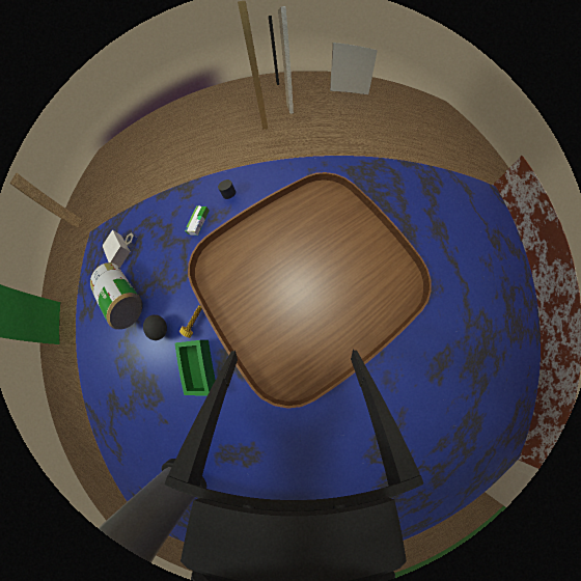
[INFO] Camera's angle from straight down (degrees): 13°
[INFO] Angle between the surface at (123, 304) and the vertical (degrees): 1°
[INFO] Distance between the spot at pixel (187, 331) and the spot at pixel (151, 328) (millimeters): 55 mm
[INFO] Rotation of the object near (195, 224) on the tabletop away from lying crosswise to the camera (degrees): 76°
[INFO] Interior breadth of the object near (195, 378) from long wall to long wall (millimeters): 30 mm
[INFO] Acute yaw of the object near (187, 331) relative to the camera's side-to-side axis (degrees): 59°
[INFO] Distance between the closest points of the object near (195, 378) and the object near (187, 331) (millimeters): 5 mm
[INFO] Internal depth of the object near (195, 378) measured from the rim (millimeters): 20 mm
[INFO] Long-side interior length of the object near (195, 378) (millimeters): 62 mm
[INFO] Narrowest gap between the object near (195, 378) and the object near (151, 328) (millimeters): 30 mm
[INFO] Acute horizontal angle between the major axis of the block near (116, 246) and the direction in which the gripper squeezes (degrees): 40°
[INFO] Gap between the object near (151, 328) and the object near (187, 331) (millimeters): 26 mm
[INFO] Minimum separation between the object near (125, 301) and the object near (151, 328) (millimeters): 37 mm
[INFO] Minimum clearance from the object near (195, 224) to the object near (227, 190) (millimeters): 34 mm
